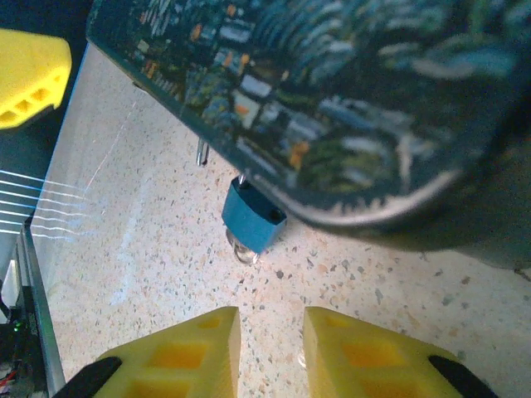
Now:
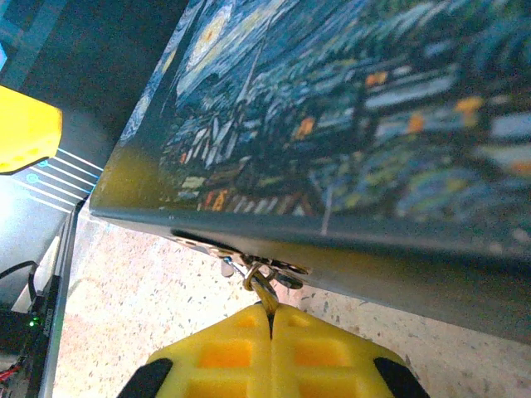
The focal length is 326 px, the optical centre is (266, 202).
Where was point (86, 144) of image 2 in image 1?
[17, 157]
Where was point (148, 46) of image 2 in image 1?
hidden
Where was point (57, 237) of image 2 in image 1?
[13, 261]
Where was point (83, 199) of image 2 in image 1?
[29, 216]
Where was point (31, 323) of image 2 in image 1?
[16, 329]
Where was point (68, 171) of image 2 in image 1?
[5, 189]
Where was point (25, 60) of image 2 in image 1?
out of view
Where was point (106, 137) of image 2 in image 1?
[37, 145]
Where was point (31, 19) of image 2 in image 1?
out of view
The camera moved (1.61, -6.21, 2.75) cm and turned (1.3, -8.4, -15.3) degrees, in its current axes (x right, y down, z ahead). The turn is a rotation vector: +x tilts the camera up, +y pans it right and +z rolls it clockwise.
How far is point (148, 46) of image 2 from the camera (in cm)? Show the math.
Same point in image 1: hidden, so can't triangulate
Estimated depth ≈ 59.5 cm
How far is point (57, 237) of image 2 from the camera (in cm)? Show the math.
Same point in image 1: (13, 261)
Lens distortion: small
Without the rotation = (13, 261) rotated by (-1.3, 8.4, 15.3) degrees = (75, 206)
Disparity in y = 206 - 237 = -31 px
Pixels from centre = 206 - 202 = 4 px
Depth = (focal length × move down - pixels from centre × move ahead) / disparity = (326 × (-6.21) - 4 × 2.75) / (-31) = (-2024.46 - 11) / (-31) = -2035.46 / (-31) = 65.7 cm
